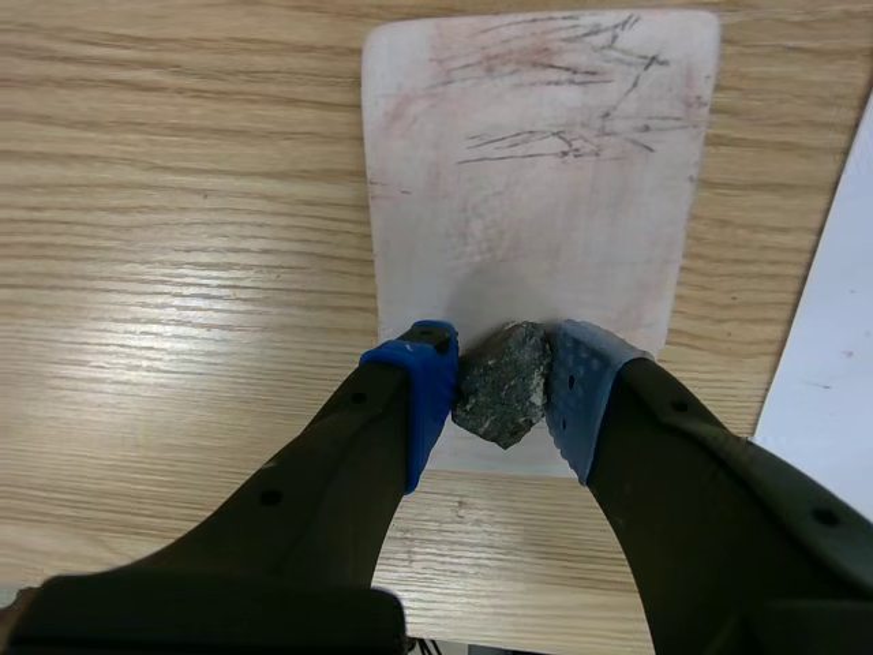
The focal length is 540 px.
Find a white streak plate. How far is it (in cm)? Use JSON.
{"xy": [546, 232], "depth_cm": 10.3}
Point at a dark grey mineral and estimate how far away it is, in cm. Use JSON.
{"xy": [504, 386], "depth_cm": 12.7}
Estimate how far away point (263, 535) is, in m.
0.067
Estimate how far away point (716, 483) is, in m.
0.078
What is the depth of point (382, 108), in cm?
9.7
